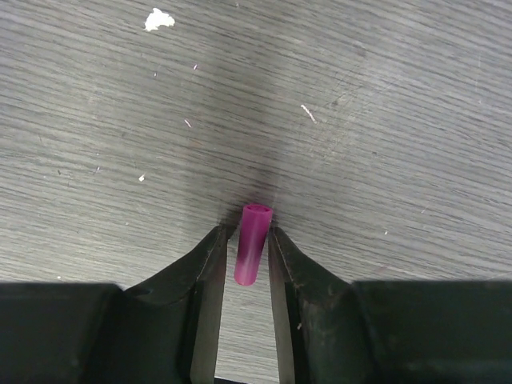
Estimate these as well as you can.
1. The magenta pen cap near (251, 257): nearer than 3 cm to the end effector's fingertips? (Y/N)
Y
